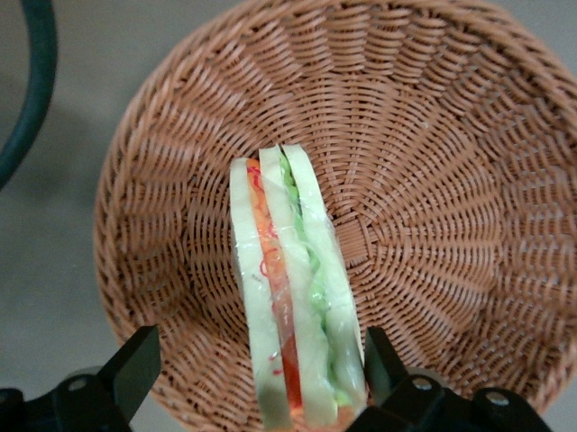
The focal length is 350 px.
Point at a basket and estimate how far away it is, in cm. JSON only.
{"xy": [429, 112], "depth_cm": 22.6}
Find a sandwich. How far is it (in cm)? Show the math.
Location: (291, 274)
Edges: (243, 295), (347, 278)
Apparent size = √((347 - 243)² + (295 - 278)²) = 105 px
Physical size ≈ 5.0 cm
Distance = focal length · physical size / apparent size = 350 · 5.0 / 105 = 16.7 cm
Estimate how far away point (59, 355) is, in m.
0.266
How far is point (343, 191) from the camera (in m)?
0.235
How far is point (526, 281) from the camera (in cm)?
22.3
